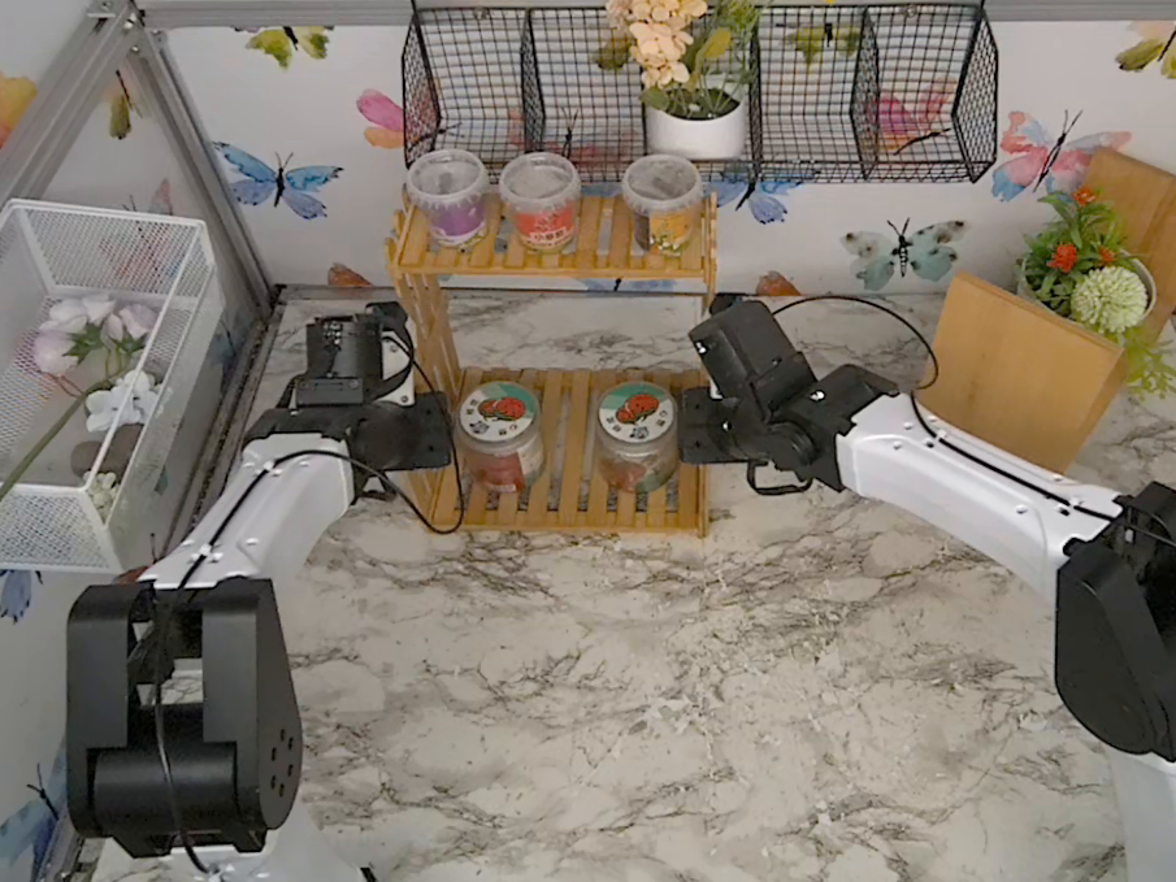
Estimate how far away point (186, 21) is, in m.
0.987
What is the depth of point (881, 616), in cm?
96.0
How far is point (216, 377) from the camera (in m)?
1.189
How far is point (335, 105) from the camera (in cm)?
107.2
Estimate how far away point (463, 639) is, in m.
0.946
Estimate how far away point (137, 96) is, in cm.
100.8
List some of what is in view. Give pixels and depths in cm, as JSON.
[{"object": "pink artificial flower stem", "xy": [81, 339], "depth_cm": 75.6}, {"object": "red green potted plant", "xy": [1080, 269], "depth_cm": 93.9}, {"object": "white pot with flowers", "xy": [686, 39], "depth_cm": 83.7}]
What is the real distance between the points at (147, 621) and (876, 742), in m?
0.622
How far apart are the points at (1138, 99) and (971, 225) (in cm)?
22.3
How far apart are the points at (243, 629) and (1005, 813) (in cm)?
66.7
